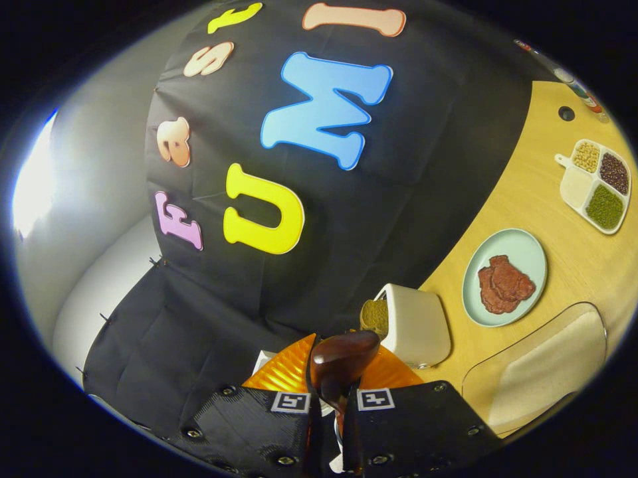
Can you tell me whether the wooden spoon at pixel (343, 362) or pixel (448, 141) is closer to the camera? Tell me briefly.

The closer one is the wooden spoon at pixel (343, 362).

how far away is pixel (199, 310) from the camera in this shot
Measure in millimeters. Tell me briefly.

Maybe 863 mm.

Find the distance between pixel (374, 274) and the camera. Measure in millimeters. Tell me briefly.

About 667 mm.

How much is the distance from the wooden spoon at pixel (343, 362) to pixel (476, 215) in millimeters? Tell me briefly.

About 589 mm, straight-line.

